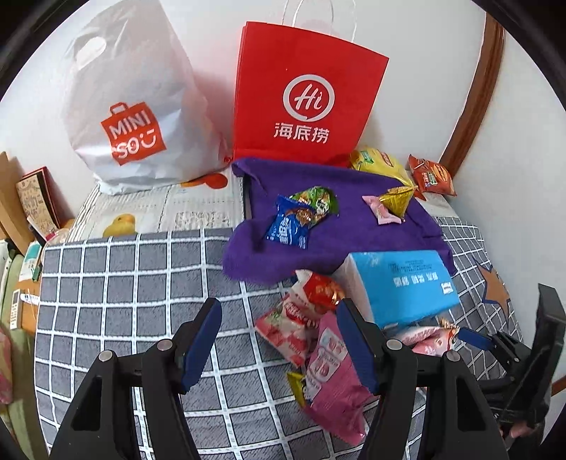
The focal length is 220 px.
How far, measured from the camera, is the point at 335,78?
25.8 centimetres

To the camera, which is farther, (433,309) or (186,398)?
(433,309)

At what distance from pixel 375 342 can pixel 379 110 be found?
22.28 inches

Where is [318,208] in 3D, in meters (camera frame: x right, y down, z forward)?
(0.053, -0.052, 0.292)

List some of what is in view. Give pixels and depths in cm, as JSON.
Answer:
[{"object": "pink snack bag", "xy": [332, 385], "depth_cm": 13.7}]

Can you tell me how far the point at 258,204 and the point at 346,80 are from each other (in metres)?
0.251

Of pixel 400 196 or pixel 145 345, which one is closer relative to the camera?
pixel 145 345

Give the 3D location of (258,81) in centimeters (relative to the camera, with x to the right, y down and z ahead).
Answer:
(-3.0, -24.4, 25.3)

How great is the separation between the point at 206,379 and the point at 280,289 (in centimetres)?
12.6

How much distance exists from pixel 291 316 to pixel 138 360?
0.517 ft

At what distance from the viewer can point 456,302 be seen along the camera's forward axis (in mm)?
204

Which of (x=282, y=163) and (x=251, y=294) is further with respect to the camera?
(x=282, y=163)

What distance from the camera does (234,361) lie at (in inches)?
7.26

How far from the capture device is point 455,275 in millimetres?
306

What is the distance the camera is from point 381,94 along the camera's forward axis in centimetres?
39.7

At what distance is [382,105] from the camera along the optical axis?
0.420 meters

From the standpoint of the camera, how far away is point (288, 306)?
8.48 inches

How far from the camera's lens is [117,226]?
255 mm
